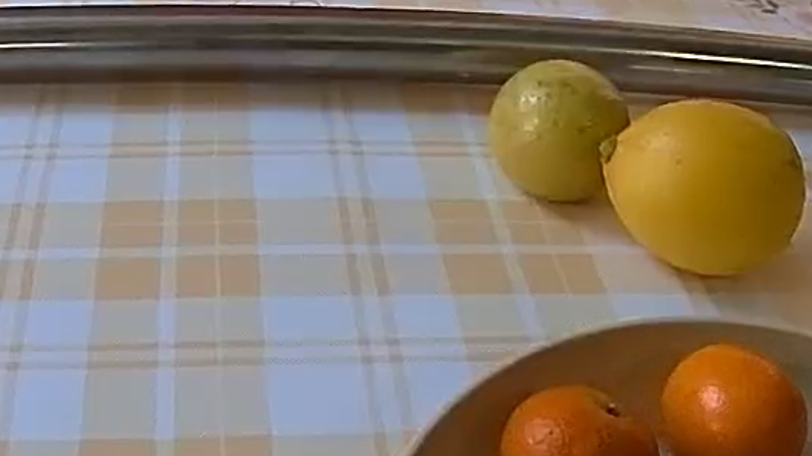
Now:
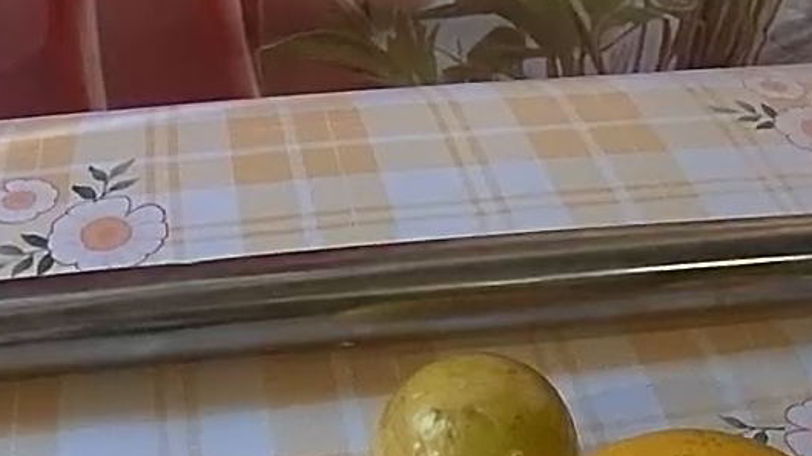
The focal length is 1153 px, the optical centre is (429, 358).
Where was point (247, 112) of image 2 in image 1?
out of view
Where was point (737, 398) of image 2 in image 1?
hidden
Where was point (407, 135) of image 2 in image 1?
out of view
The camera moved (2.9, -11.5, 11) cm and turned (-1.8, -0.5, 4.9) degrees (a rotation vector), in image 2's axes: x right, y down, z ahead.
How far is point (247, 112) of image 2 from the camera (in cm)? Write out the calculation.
Same point in image 1: out of view, so can't triangulate
Depth by eye ≈ 42.0 cm
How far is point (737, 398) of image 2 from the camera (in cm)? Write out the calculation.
Same point in image 1: hidden, so can't triangulate
Depth by eye ≈ 31.4 cm
